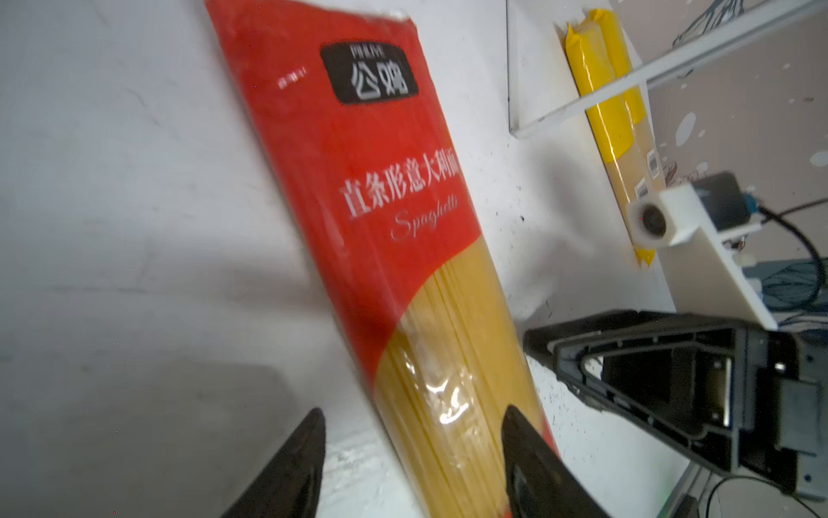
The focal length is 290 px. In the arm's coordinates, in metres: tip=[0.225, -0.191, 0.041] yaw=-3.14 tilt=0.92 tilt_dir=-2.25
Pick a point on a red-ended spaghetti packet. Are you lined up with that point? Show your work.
Red-ended spaghetti packet: at (332, 78)
Where the gripper would land if lowered vertically: (368, 404)
Gap right in the picture ≈ -0.030 m
Gap up in the picture ≈ 0.106 m
Picture right, in the arm's axes = (cos(yaw), sin(yaw)) = (cos(-3.14), sin(-3.14)) = (-1.000, -0.002)
Picture up, in the arm's axes = (-sin(yaw), cos(yaw)) = (0.002, -1.000)
Move = gap right * picture right + gap up * picture up = -0.030 * (-1.000, -0.002) + 0.106 * (0.002, -1.000) = (0.030, -0.106) m
Target = tip + move = (0.225, -0.191) + (0.030, -0.106) = (0.255, -0.297) m
Length of the move = sqrt(0.030^2 + (-0.106)^2) = 0.110 m
Lined up (within 0.02 m)? 0.110 >= 0.02, so no
